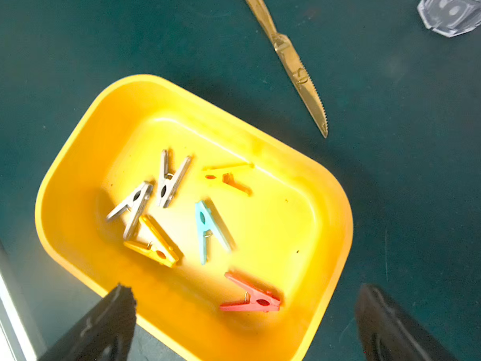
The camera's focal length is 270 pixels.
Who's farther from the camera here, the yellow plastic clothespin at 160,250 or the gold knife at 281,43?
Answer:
the gold knife
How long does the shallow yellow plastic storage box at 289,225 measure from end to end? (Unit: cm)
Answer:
25.7 cm
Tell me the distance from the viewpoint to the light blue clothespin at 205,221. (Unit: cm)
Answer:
27.4 cm
